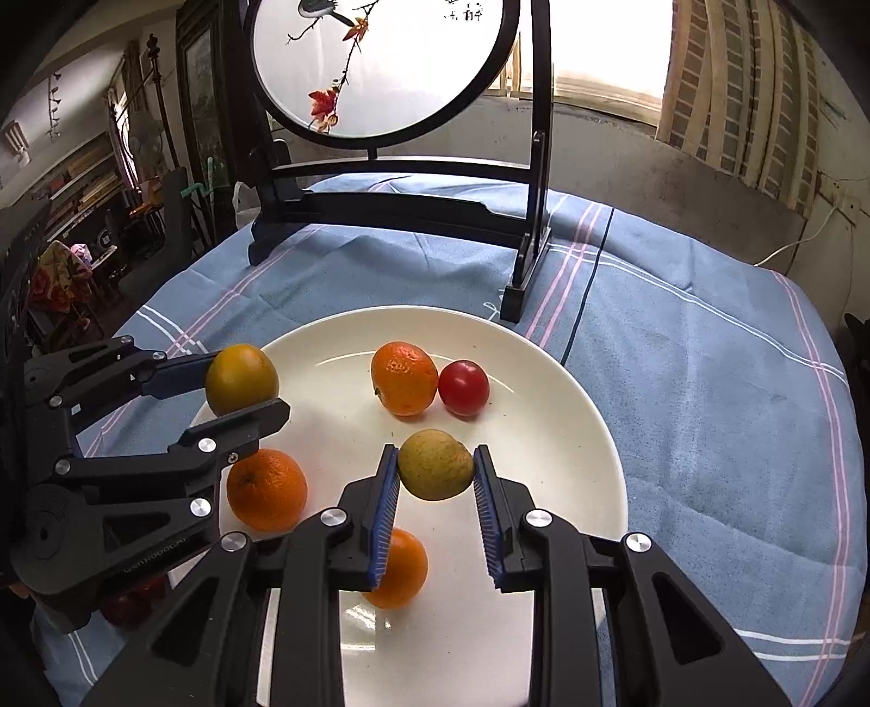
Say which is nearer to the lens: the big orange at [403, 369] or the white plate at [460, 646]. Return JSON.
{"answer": "white plate"}

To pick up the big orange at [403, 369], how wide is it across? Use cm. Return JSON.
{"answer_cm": 3.8}

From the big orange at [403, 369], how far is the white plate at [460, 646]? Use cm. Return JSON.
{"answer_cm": 14.7}

